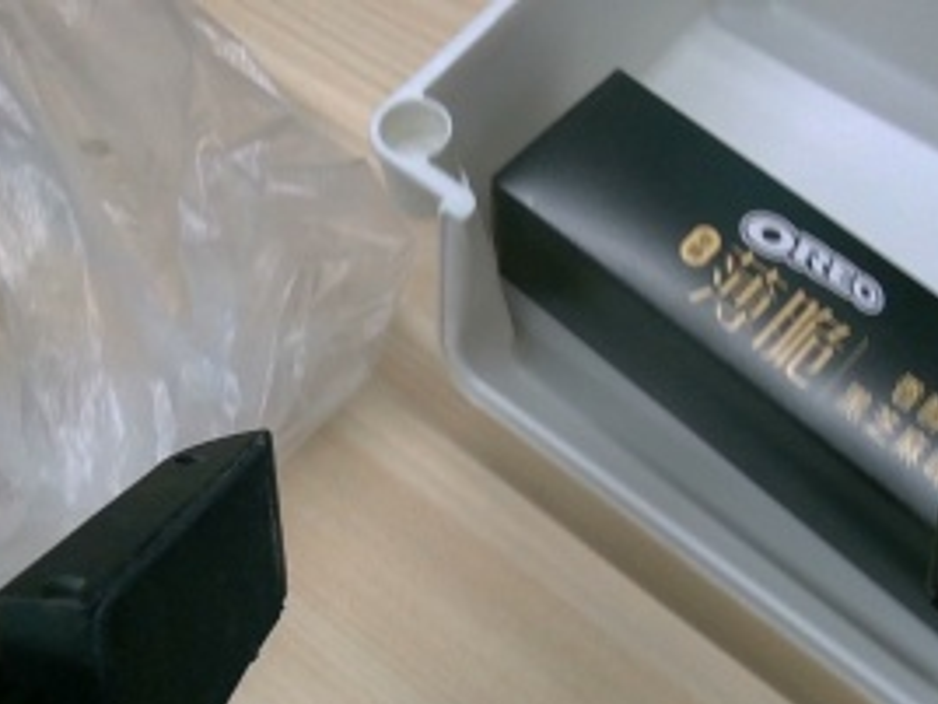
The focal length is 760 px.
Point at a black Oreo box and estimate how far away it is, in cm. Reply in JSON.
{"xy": [817, 366], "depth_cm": 18.3}
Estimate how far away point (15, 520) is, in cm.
22.7
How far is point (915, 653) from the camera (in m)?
0.21
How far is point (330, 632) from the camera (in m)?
0.22
